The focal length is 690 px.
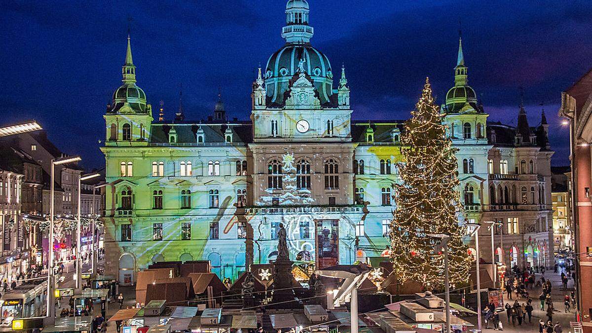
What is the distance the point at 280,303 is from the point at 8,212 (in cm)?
3835

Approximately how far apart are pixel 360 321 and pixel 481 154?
47.9m

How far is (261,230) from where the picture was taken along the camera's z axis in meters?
73.1

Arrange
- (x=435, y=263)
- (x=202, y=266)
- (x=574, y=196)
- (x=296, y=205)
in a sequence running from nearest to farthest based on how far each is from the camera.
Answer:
(x=574, y=196) → (x=435, y=263) → (x=202, y=266) → (x=296, y=205)

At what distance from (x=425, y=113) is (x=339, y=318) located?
60.4 ft

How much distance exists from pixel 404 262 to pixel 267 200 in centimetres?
2950

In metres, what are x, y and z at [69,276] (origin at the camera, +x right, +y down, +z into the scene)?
(-25.46, 12.30, 77.25)

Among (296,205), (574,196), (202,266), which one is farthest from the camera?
(296,205)

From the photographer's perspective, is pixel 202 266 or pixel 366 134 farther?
pixel 366 134

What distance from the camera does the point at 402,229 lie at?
47.4 meters

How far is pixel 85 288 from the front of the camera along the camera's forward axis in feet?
184

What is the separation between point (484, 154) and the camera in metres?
78.4

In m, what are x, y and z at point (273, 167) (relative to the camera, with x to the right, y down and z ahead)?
(-2.44, 0.11, 74.81)

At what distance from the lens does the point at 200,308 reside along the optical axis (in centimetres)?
3978

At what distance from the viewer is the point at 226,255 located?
7556cm

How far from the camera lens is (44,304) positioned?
48.8m

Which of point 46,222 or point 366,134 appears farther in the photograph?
point 366,134

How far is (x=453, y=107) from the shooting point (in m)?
79.3

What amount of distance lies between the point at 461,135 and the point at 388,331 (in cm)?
5118

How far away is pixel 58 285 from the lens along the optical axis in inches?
2344

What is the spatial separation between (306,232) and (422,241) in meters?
27.8

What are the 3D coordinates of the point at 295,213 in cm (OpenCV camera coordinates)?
(-3, 504, 7325)

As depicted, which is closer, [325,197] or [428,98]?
[428,98]
